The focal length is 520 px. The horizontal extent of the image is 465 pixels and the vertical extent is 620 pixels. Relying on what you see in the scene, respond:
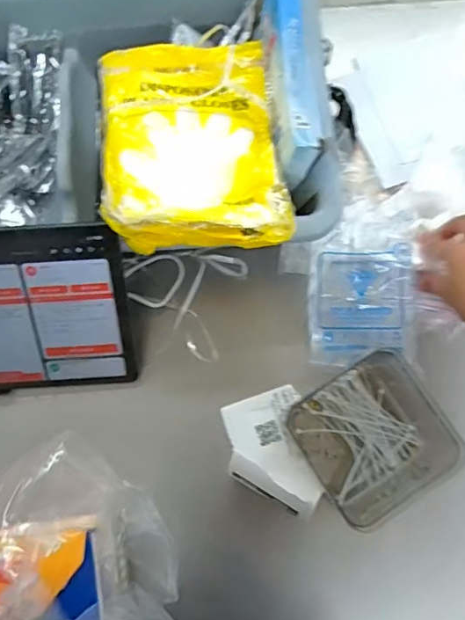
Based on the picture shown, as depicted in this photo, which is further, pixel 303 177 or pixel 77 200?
pixel 77 200

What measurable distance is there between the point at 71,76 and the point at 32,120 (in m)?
0.067

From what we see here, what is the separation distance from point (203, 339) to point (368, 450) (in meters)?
0.190

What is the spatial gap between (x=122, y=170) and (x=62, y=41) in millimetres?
239

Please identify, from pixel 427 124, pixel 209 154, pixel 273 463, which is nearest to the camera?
pixel 209 154

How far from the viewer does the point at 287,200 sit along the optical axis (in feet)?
1.421

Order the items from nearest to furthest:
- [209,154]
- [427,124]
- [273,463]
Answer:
[209,154], [273,463], [427,124]

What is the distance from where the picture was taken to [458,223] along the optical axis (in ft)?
1.681

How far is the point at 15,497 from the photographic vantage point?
1.086ft

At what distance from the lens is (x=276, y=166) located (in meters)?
0.454

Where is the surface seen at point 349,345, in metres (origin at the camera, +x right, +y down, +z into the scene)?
(0.115, 0.035, 0.515)

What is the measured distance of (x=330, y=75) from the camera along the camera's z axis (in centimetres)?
59.4

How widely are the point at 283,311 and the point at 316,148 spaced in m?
0.193

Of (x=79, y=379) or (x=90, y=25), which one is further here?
(x=90, y=25)

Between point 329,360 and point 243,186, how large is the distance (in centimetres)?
19.2

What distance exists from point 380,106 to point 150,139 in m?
0.284

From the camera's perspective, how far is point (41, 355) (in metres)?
0.496

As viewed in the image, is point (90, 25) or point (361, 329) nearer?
point (361, 329)

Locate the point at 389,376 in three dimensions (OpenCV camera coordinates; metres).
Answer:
(0.154, 0.065, 0.513)

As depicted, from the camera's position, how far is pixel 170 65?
475mm

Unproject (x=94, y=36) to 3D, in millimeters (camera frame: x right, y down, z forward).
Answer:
(-153, -304, 574)

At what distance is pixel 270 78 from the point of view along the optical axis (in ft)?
1.576

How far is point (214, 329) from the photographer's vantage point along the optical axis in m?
0.549
